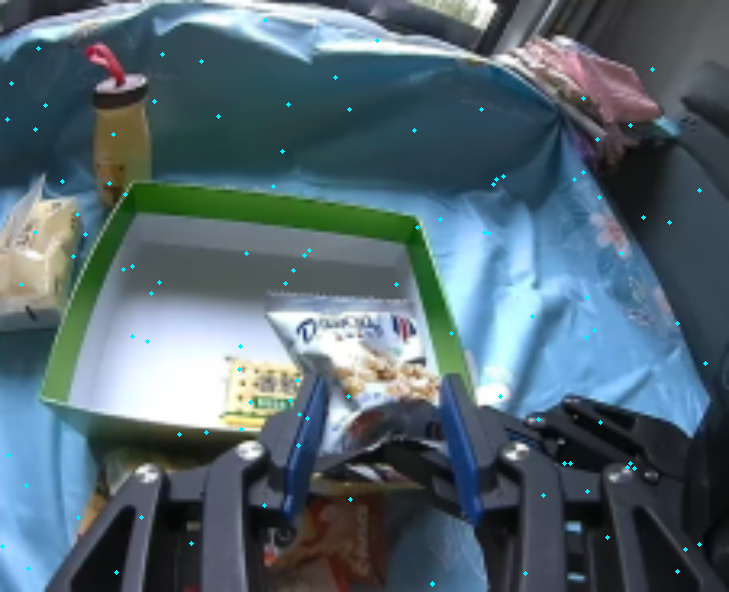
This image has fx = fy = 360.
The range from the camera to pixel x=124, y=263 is 10.1 in.
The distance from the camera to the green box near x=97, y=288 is 8.2 in.
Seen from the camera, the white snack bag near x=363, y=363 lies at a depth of 4.9 in.
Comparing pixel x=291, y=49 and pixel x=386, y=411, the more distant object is pixel x=291, y=49.
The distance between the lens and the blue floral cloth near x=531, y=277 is 16.7 in.
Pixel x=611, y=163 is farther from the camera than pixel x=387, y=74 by 8.2 in.
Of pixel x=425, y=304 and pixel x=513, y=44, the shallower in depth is pixel x=425, y=304.
